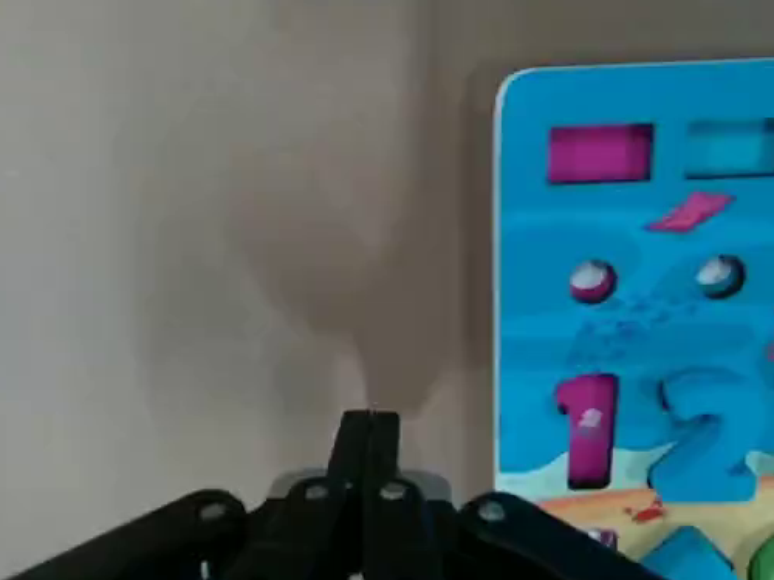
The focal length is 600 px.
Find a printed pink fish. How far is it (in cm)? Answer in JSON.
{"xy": [700, 206], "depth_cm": 14.9}
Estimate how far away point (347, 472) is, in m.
0.12
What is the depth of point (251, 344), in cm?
16.7
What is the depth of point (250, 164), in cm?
15.2
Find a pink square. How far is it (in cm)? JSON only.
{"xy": [585, 152], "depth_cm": 14.7}
